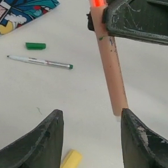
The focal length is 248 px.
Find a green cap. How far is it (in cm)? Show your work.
Position in the image: (35, 45)
Endpoints: (25, 46), (45, 46)
Apparent size = 45 - 25 = 20 px
Real size ≈ 4.2 cm
Depth = focal length * real size / apparent size = 248 * 4.2 / 20 = 52.1 cm
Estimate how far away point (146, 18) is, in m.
0.159
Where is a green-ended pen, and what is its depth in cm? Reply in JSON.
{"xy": [40, 62], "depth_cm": 50.0}
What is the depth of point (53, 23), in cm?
58.2
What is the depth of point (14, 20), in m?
0.526
